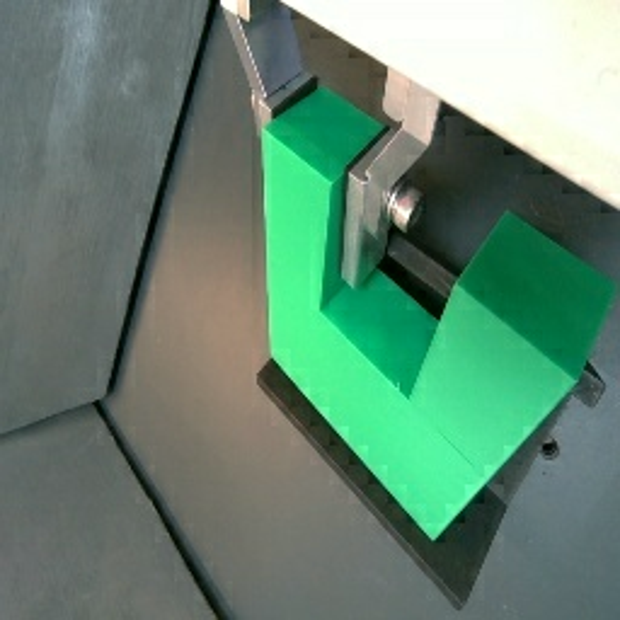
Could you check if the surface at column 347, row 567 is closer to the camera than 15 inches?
yes
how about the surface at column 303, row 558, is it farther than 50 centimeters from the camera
no
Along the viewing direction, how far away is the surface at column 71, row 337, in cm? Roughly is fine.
Roughly 31 centimeters.
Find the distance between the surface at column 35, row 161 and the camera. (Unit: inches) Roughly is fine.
The camera is 11 inches from the surface at column 35, row 161.
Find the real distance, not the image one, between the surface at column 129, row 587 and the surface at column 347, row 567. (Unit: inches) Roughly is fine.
Roughly 7 inches.
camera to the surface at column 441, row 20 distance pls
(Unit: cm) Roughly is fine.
6 centimeters or so.
